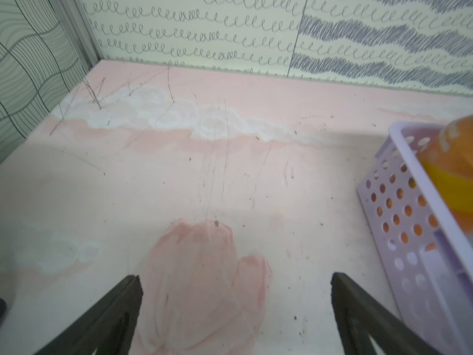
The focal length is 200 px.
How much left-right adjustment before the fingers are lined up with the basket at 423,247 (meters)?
right: 0.136 m
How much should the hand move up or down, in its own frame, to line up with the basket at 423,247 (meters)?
down: 0.022 m
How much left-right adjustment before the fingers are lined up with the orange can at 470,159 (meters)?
right: 0.149 m
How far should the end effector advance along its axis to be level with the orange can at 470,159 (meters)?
0.054 m
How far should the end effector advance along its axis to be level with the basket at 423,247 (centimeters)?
4.3 cm
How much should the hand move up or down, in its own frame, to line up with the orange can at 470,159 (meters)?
up: 0.038 m
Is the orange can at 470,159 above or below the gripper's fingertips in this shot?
above
